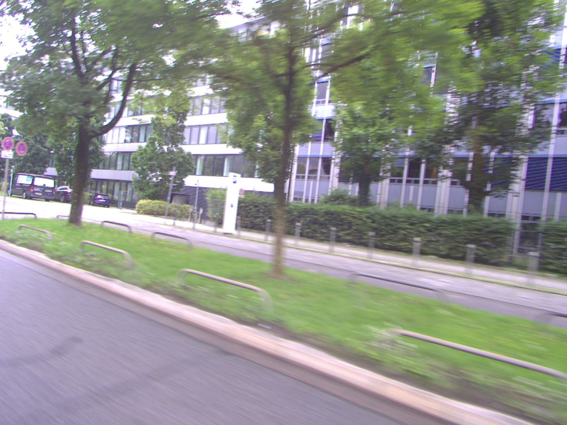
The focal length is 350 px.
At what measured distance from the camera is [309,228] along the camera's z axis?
19.4 metres

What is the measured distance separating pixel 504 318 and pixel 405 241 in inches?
479

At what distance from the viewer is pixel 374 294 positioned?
6520 millimetres

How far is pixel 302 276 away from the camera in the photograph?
7.42m

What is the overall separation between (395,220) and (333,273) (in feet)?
29.3

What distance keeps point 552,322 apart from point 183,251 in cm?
837

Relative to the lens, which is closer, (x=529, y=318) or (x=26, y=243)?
(x=529, y=318)

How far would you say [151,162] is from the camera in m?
30.6

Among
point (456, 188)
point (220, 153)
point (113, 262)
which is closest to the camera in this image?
point (113, 262)

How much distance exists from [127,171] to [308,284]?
41334mm

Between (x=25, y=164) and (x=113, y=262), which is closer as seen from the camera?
(x=113, y=262)

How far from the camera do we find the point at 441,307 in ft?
19.6

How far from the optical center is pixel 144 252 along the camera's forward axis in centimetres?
917

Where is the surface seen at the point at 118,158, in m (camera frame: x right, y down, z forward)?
(-20.73, -6.58, 44.55)

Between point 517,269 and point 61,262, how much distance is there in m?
15.5

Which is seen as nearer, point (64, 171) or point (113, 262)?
point (113, 262)

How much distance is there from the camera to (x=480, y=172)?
16.6 meters

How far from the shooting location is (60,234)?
34.4 feet

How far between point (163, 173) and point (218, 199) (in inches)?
514

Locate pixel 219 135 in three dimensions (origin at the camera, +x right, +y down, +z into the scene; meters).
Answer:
(-4.20, -4.87, 23.40)

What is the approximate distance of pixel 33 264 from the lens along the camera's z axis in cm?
733

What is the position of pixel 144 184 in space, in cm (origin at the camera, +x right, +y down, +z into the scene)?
(-1238, -235, 3144)

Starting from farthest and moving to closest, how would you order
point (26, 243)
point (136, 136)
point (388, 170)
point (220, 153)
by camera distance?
point (136, 136)
point (220, 153)
point (388, 170)
point (26, 243)
